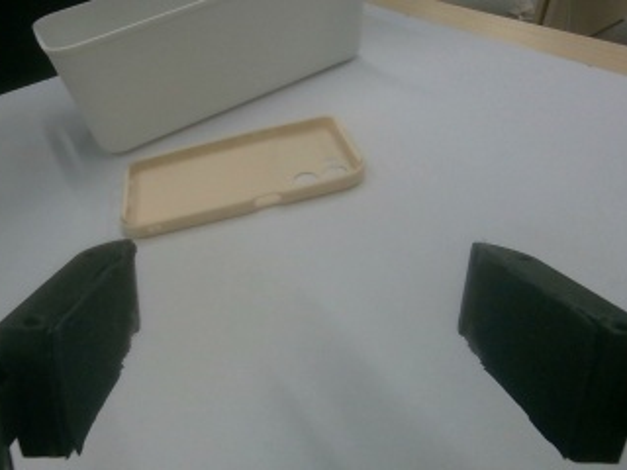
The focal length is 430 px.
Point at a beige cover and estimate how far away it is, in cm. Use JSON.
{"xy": [279, 165], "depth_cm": 31.1}
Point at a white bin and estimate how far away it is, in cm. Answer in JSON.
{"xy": [161, 61], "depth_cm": 31.9}
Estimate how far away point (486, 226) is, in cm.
24.4
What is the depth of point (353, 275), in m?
0.23
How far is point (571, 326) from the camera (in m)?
0.07
